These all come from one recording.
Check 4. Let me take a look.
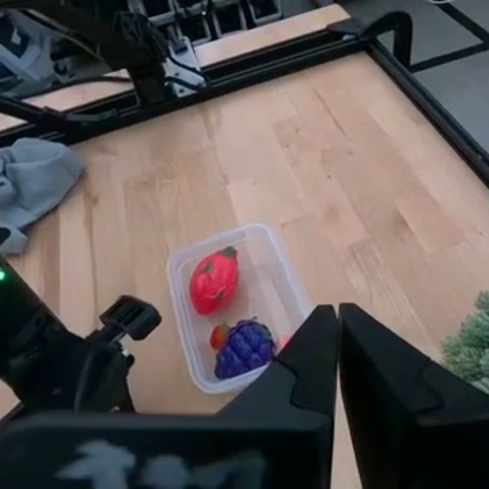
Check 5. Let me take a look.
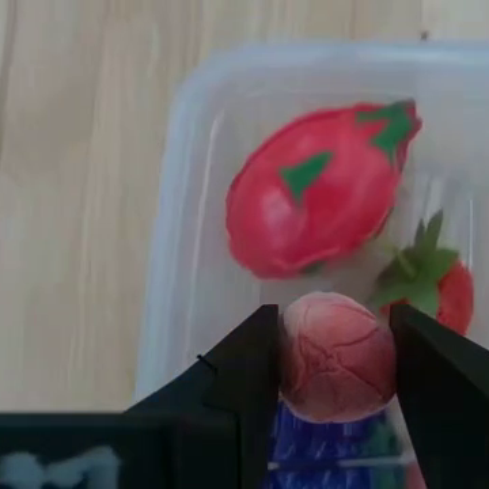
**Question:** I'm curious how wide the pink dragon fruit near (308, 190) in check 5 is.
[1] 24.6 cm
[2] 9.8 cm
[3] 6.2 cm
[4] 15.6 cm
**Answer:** 3

